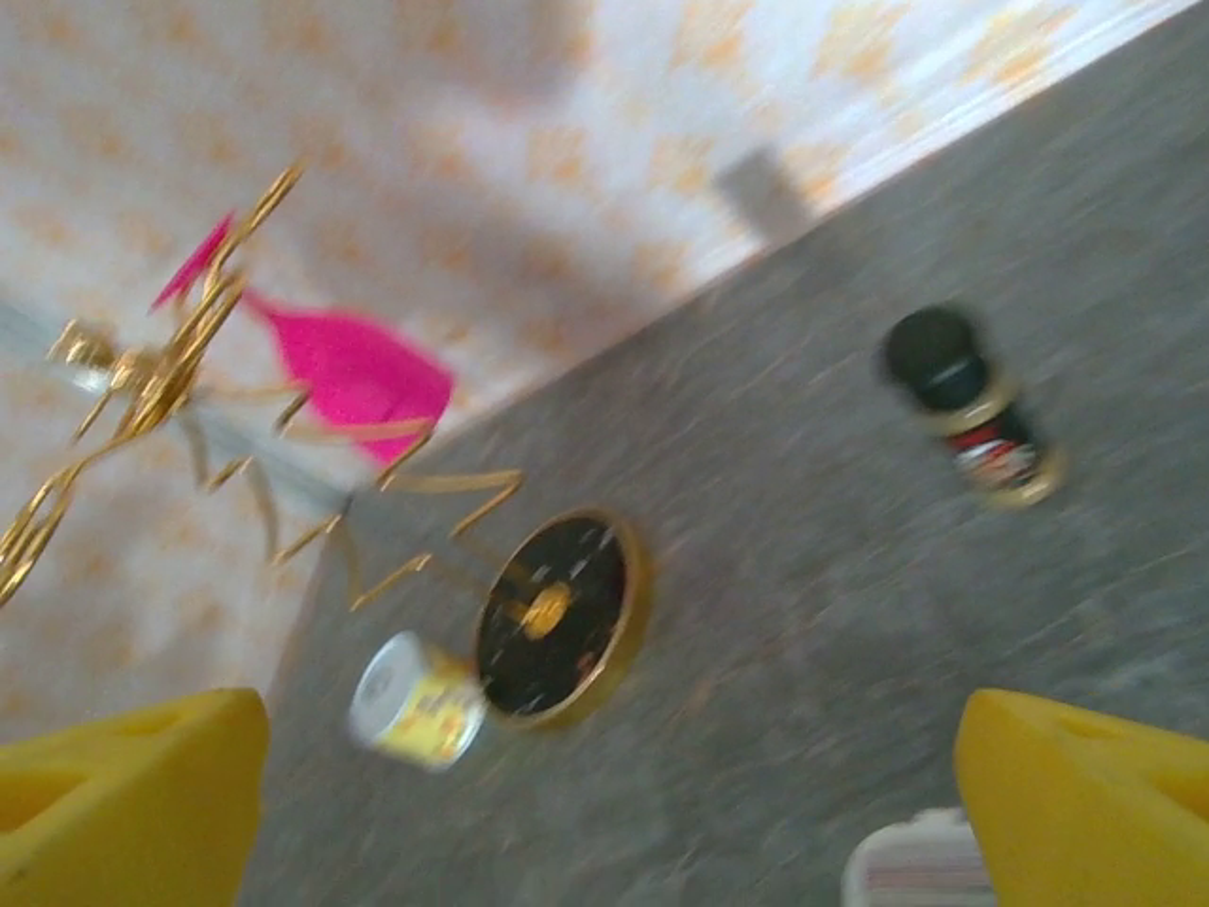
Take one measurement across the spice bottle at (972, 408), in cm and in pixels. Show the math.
Actual size ≈ 3.4 cm
Endpoints: (938, 434), (1010, 382)
Apparent size = √((1010 - 938)² + (434 - 382)²) = 89 px
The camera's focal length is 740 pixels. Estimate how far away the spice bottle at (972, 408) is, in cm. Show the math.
Distance = focal length · actual size / apparent size = 740 · 3.4 / 89 = 28.3 cm
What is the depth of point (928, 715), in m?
0.32
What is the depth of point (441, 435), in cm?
83.5
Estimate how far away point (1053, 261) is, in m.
0.40
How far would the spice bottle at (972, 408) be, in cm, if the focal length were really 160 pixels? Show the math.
Distance = focal length · actual size / apparent size = 160 · 3.4 / 89 = 6.1 cm
